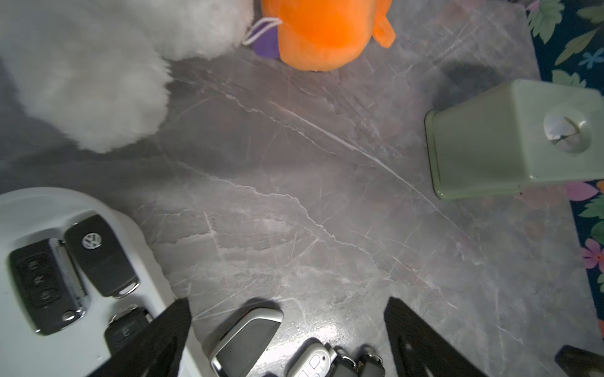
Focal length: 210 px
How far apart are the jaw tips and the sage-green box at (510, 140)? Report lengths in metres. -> Around 0.30 metres to the sage-green box at (510, 140).
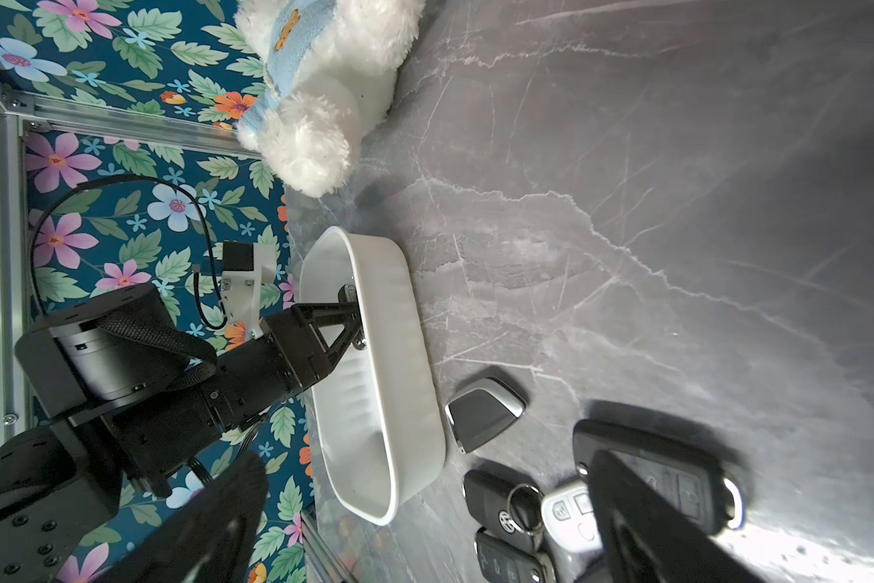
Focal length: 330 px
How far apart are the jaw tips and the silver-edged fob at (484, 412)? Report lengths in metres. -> Around 0.15 metres to the silver-edged fob at (484, 412).
